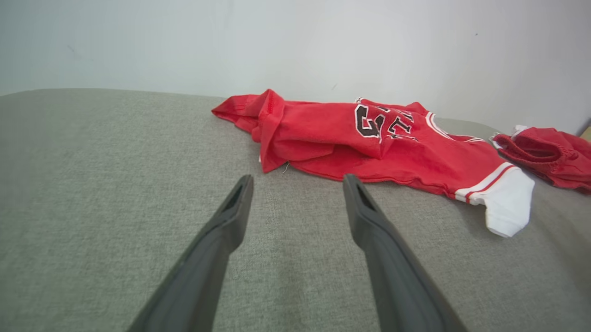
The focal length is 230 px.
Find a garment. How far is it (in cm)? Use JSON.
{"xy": [380, 142], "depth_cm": 27.5}
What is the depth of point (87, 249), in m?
0.14
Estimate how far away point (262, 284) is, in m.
0.14
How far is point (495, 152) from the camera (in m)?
0.30
